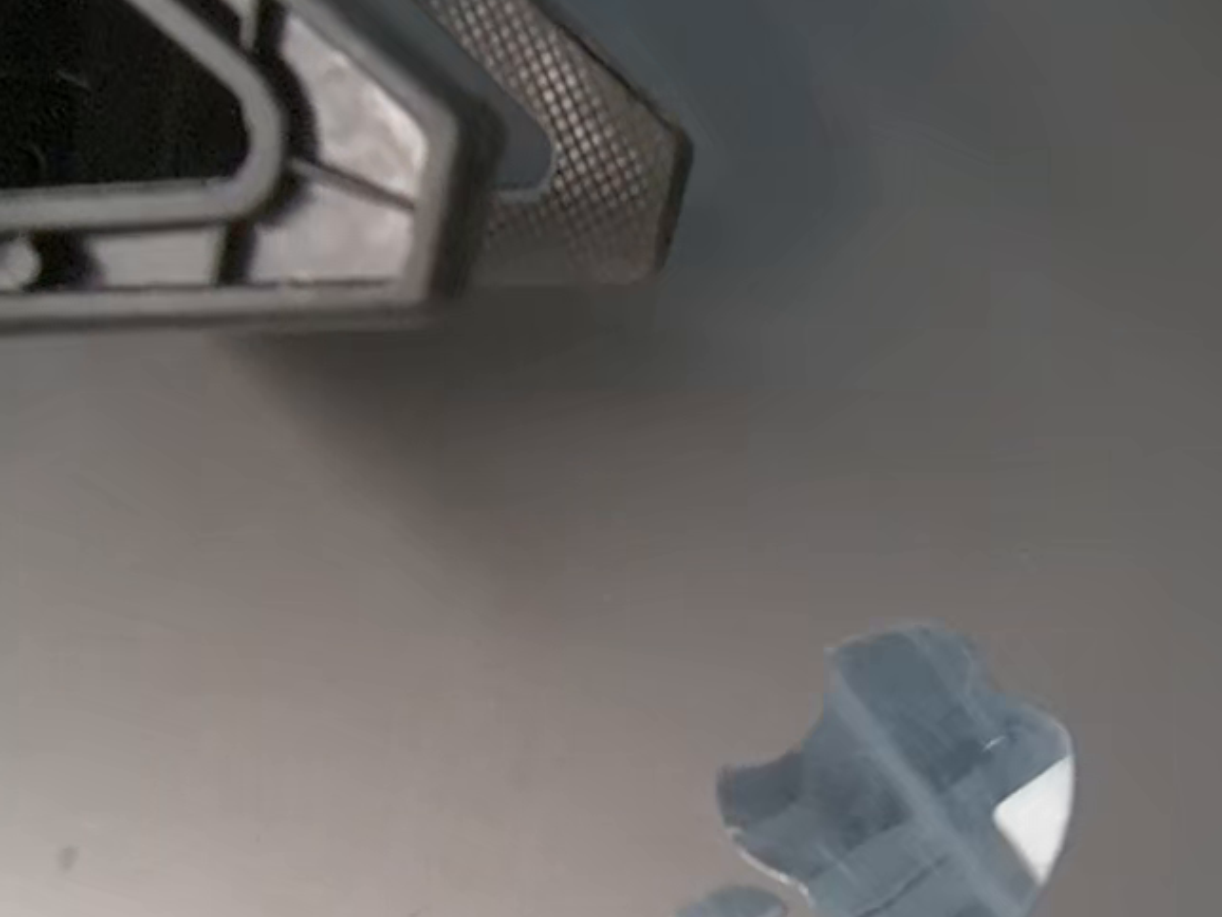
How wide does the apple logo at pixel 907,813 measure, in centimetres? About 2.5 centimetres.
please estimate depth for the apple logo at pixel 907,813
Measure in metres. About 0.116 metres.
